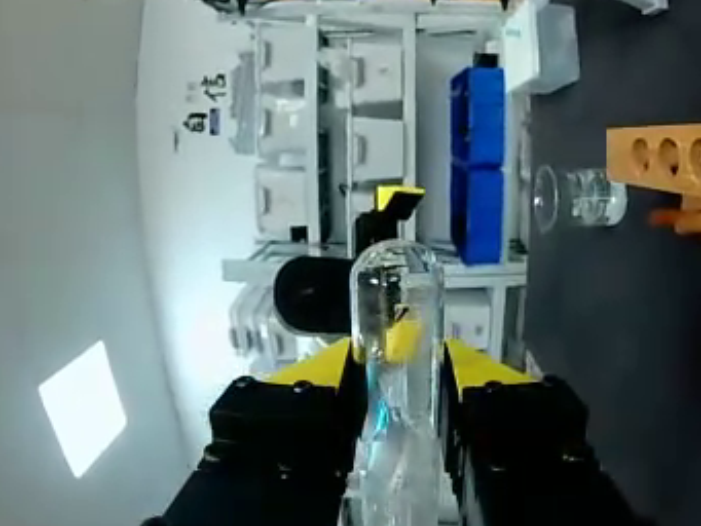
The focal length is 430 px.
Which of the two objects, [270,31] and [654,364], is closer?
[654,364]

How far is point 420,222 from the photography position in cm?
240.7

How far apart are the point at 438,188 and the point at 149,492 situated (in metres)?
2.869

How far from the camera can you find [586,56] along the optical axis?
40.8 centimetres

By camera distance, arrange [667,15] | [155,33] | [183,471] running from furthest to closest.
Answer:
[183,471]
[155,33]
[667,15]

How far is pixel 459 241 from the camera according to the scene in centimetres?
214.6

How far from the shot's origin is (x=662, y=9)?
236 mm

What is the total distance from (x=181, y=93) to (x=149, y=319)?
4.951 feet

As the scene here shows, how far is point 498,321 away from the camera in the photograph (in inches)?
76.45

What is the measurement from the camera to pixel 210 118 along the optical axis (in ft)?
7.755

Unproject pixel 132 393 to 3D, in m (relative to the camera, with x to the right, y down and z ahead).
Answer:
(-1.435, 0.906, 2.518)

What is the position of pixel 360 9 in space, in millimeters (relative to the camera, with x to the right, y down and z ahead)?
(22, -1040, 1573)

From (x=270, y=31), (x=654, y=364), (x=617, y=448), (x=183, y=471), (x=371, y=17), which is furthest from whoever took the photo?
(x=183, y=471)

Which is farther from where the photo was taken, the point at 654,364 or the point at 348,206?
the point at 348,206

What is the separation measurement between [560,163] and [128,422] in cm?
285.5

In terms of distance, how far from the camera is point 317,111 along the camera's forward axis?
179.5 cm

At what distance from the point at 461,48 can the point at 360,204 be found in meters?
1.097

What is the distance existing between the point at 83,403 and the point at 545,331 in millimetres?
2303

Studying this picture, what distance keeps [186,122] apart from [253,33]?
2.183 ft

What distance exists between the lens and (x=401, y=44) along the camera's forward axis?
1.620m

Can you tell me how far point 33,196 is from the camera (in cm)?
165.7

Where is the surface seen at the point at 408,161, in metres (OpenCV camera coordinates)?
(0.235, -0.417, 1.734)

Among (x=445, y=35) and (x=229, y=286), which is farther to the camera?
(x=229, y=286)
